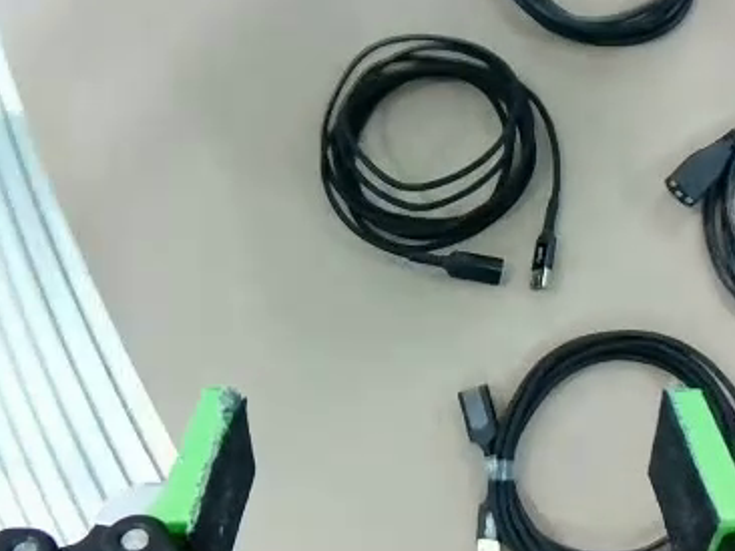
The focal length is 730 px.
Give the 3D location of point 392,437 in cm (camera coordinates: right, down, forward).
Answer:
(1.4, 9.5, 41.9)

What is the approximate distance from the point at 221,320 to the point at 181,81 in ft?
0.596

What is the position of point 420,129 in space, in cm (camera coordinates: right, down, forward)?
(3.4, -9.4, 46.4)

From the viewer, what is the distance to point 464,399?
40.3 cm

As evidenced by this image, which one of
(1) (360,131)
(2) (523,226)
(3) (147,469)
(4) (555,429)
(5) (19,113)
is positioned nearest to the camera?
(4) (555,429)

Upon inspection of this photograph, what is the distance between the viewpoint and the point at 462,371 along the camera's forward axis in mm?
421

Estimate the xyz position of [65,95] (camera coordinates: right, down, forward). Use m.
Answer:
(-0.240, -0.137, 0.526)

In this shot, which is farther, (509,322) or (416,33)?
(416,33)

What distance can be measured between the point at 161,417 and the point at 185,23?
290 millimetres

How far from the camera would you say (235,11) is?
51.4 centimetres

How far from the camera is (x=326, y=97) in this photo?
0.481 metres

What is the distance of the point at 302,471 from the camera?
423 mm

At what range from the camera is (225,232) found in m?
0.470

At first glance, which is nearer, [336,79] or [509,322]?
[509,322]

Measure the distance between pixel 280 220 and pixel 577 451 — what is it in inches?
9.17

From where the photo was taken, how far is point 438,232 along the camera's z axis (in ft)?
1.431

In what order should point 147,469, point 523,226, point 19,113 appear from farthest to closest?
point 19,113
point 147,469
point 523,226

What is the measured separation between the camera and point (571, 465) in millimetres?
396

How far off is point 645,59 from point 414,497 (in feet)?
1.046

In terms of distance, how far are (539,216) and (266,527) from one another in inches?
9.93

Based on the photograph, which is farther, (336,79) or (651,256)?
(336,79)

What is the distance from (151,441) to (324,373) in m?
0.243

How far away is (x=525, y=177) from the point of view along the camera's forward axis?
17.00 inches
